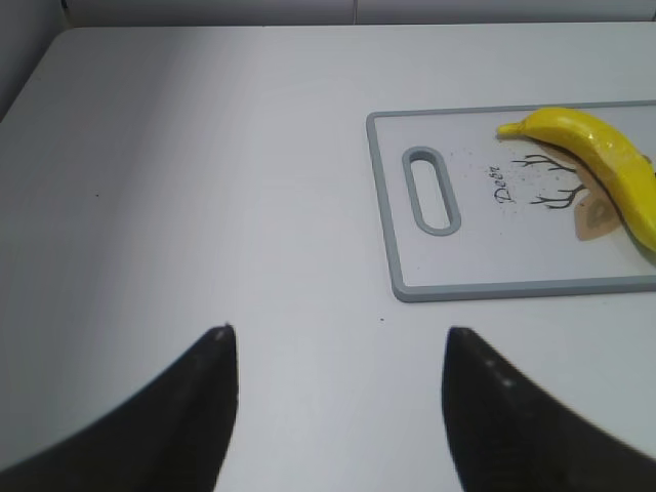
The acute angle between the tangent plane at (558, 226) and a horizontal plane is 1 deg.
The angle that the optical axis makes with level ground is 52 deg.
